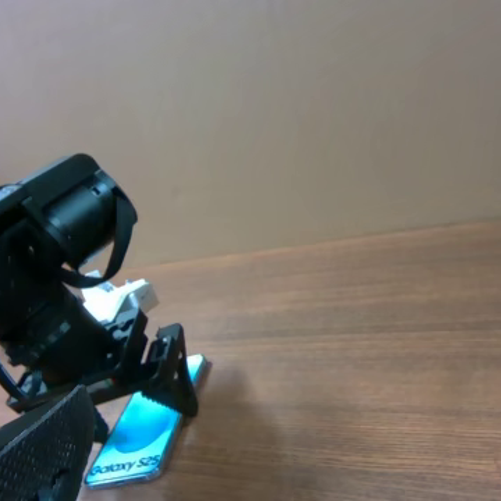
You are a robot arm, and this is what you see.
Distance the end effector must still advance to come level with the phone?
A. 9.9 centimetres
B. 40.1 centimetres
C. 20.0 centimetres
C
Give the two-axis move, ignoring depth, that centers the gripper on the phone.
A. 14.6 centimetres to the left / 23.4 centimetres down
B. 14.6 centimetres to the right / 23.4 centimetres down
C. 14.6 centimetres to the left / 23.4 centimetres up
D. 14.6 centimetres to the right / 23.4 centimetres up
A
